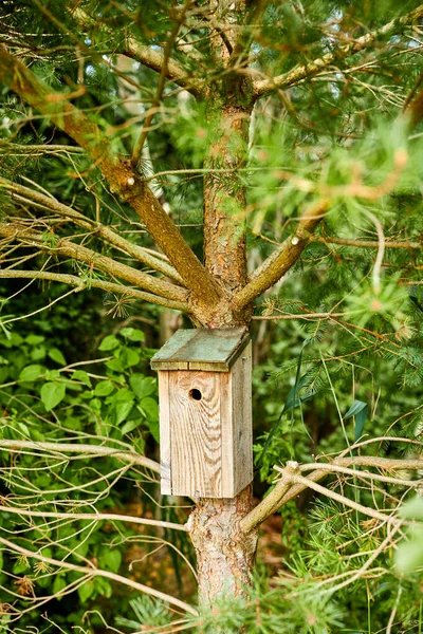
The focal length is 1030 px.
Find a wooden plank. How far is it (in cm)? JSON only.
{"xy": [242, 421], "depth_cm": 183.9}
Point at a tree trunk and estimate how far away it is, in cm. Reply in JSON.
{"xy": [232, 277], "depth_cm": 185.0}
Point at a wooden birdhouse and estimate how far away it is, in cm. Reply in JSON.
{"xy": [206, 411], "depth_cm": 176.2}
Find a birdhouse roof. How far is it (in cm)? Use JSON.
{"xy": [202, 350], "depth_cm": 174.3}
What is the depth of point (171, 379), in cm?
177.5
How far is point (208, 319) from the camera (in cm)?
182.4
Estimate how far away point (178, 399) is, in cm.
177.7
